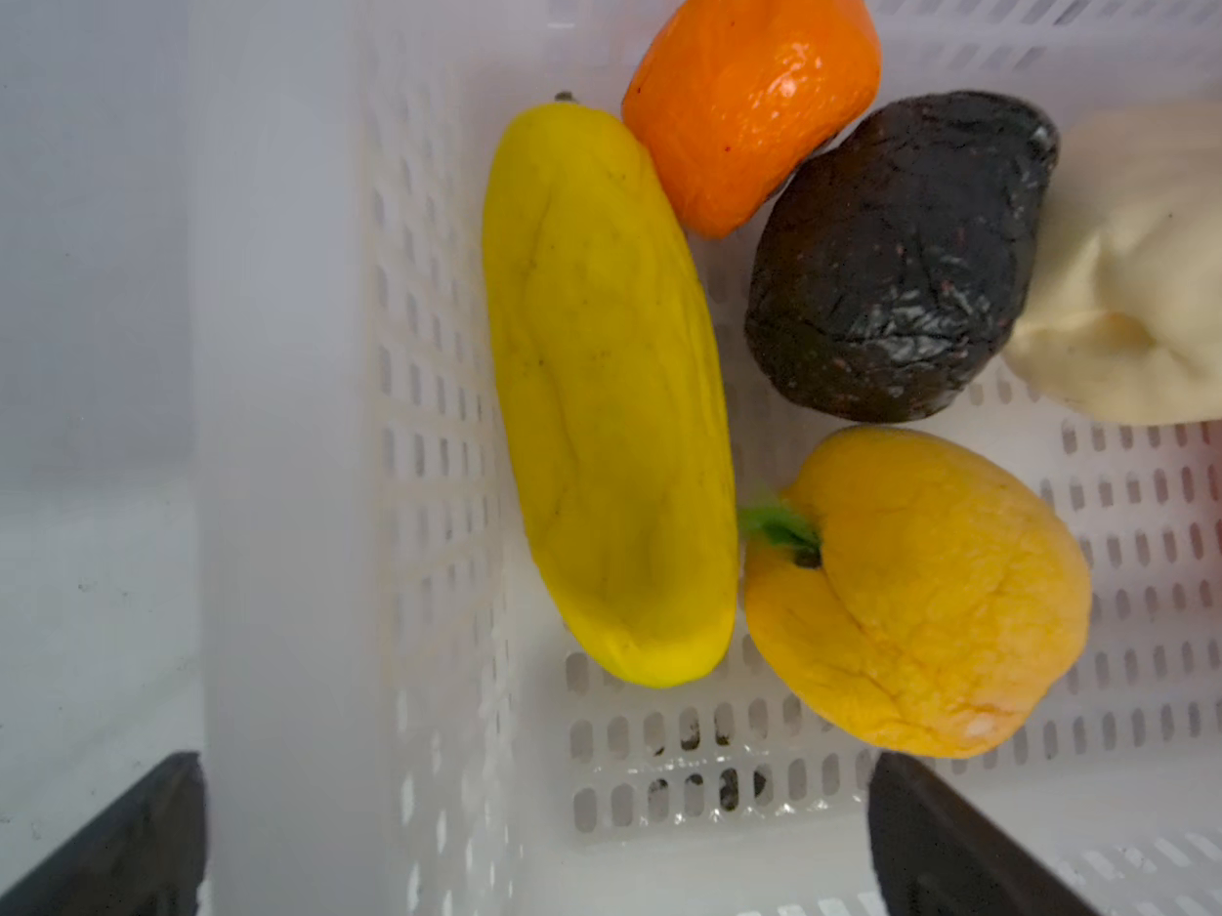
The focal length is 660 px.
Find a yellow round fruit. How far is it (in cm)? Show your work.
Pixel: (917, 577)
Opposite edges: (804, 701), (1021, 483)
Span in the image = √((1021 − 804)² + (701 − 483)²) = 308 px
Real span ≈ 5.9 cm
Depth = focal length × real span ÷ span in the image = 660 × 5.9 ÷ 308 = 12.6 cm
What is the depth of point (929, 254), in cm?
13.2
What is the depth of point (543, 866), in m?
0.165
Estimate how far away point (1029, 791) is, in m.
0.188
